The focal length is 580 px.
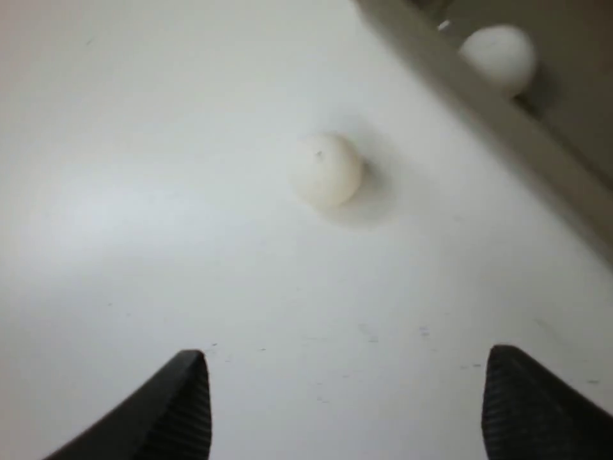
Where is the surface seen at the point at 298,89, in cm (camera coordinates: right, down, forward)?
(-0.4, -8.2, 34.2)

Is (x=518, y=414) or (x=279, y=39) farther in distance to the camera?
(x=279, y=39)

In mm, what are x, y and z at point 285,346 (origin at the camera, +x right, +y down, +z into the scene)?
(-11, 60, 299)

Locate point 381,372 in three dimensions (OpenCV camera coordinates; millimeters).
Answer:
(38, 72, 291)

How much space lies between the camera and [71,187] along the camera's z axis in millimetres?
334

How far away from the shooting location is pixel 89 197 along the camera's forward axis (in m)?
0.331

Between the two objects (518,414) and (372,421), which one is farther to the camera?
(372,421)

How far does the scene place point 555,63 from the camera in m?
0.332

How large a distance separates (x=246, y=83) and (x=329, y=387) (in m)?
0.181

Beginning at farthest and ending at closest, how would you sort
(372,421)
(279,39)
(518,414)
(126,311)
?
(279,39)
(126,311)
(372,421)
(518,414)

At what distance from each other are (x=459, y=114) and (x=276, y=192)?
11.4cm

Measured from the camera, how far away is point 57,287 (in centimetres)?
31.7

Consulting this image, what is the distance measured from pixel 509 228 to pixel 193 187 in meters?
0.175

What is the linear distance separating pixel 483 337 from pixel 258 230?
131 mm

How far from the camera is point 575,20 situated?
340 millimetres

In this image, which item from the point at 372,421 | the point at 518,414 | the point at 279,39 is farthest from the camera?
the point at 279,39

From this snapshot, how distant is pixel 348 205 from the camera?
1.043 ft

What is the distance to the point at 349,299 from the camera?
0.995ft

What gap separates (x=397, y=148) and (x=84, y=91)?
188 mm

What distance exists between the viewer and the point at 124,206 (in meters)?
0.328

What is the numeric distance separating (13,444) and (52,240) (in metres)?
0.106

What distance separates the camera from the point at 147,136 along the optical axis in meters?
0.340
